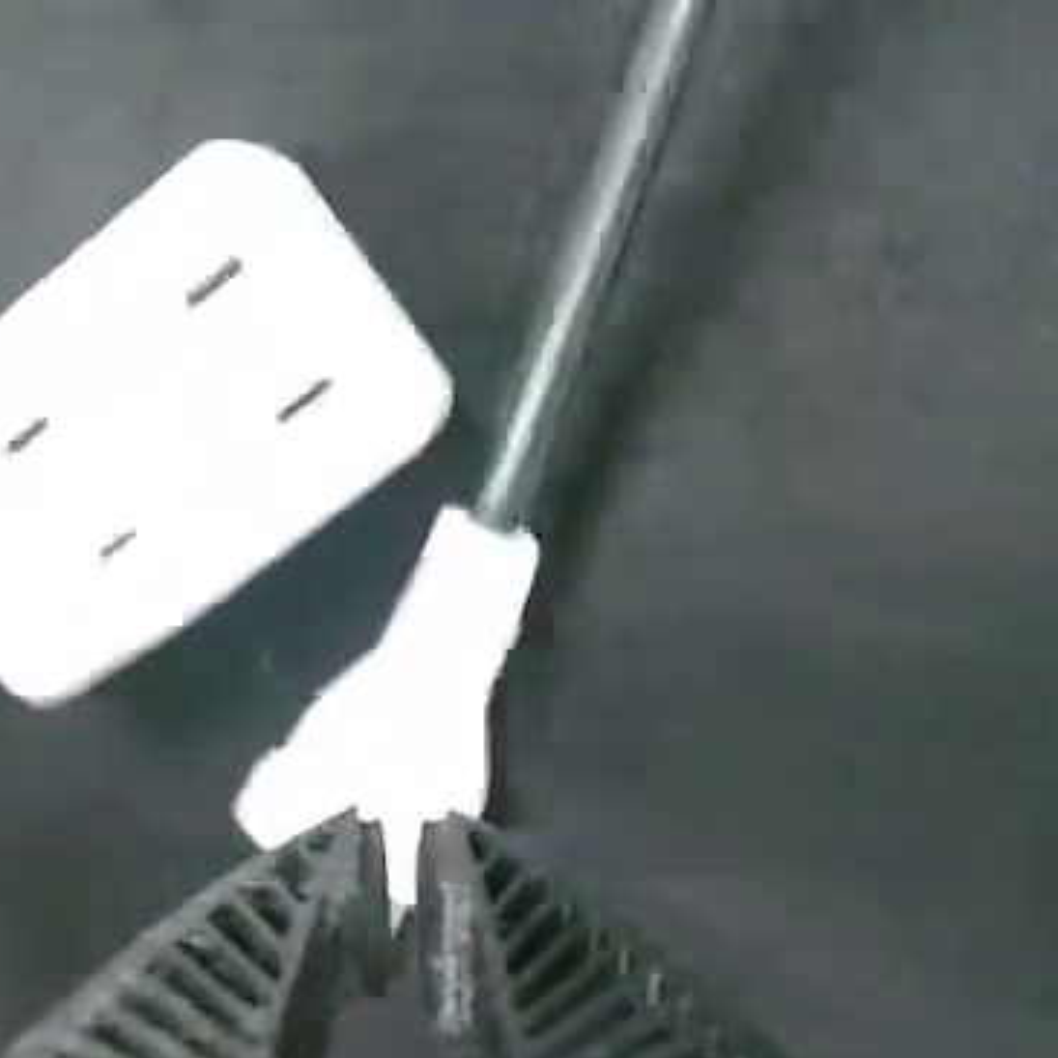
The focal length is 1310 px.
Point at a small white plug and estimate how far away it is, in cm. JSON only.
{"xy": [386, 740], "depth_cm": 12.4}
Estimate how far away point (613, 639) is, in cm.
13.3
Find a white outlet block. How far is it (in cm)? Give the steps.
Pixel: (213, 378)
Opposite edges: (21, 298), (238, 584)
Apparent span = sqrt((238 - 21)**2 + (584 - 298)**2) = 359 px
Real span ~ 3.0 cm
Depth = focal length * real span / apparent span = 1310 * 3.0 / 359 = 10.9 cm
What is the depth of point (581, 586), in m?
0.131
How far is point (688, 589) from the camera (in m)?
0.130
